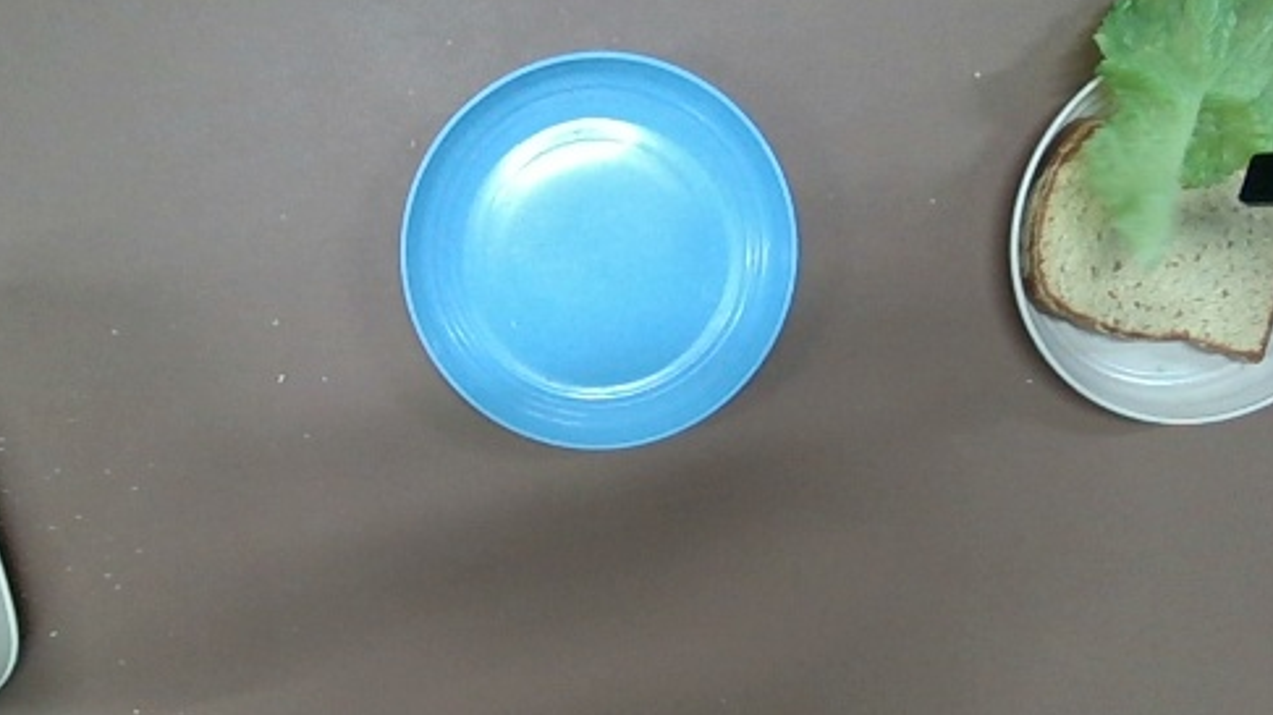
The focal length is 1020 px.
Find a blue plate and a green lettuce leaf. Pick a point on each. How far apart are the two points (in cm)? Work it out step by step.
Blue plate: pixel (598, 218), depth ≈ 52.1 cm
Green lettuce leaf: pixel (1216, 74), depth ≈ 48.2 cm
Gap across the image ≈ 30.2 cm
Depth gap = 52.1 − 48.2 = 3.9 cm
Distance = √(gap across the image² + depth gap²) = √(30.2² + 3.9²) = 30.5 cm
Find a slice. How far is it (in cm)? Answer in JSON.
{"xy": [1208, 297], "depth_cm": 51.7}
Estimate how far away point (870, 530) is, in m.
0.560
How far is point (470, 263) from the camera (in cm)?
52.3
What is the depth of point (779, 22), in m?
0.511
